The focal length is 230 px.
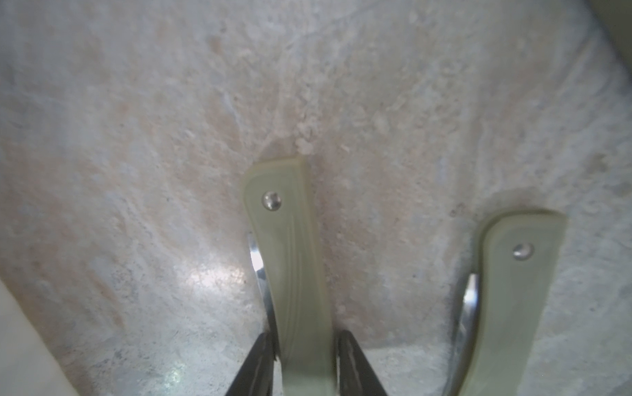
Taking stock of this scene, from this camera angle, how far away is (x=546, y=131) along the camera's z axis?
0.242ft

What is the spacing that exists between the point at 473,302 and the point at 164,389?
0.137 meters

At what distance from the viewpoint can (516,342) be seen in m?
0.087

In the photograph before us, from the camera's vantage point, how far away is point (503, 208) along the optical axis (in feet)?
0.263

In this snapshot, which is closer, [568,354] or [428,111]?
[428,111]

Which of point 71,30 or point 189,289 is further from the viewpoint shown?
point 189,289

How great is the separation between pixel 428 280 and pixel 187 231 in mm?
89

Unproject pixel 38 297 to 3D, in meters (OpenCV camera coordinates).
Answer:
(-0.112, 0.037, 0.085)

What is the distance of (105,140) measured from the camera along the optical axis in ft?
0.230

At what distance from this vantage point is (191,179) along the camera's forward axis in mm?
74

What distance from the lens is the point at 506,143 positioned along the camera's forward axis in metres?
0.074

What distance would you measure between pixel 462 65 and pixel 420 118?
0.016 metres

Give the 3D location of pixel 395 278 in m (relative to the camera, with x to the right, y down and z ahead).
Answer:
(0.029, 0.028, 0.086)

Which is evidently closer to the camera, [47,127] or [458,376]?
[47,127]

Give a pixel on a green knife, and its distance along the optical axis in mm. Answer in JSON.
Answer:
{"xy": [291, 259], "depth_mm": 75}

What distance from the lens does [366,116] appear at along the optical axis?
2.79 inches

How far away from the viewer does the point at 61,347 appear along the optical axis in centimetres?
9.2

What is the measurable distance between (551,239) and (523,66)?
5.1 centimetres
